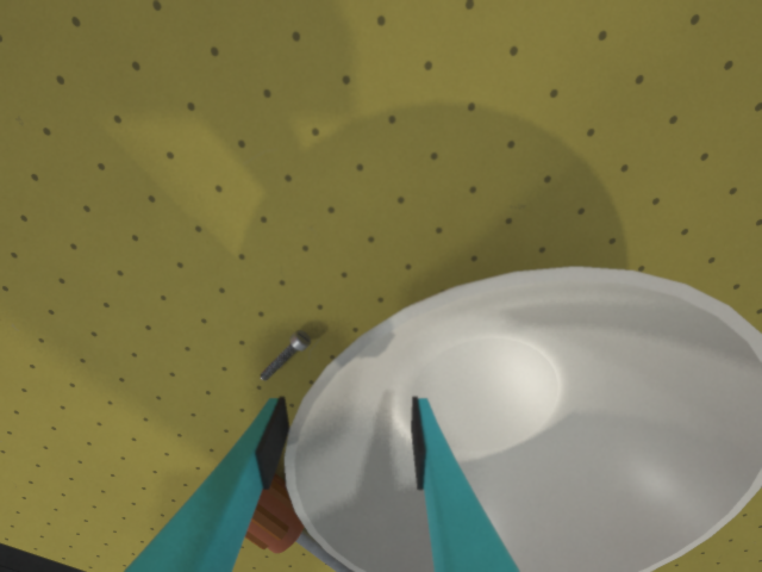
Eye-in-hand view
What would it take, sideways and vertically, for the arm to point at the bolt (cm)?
2.2cm left; 0.7cm up
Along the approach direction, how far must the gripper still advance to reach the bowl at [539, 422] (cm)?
2.9cm
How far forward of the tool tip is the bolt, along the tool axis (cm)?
2.6cm
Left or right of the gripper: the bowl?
Right
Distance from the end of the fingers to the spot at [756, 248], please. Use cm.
14.7cm
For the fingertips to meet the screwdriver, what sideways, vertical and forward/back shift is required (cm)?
3.5cm left; 8.3cm down; 1.6cm forward
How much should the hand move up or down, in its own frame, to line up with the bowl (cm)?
3.5cm down
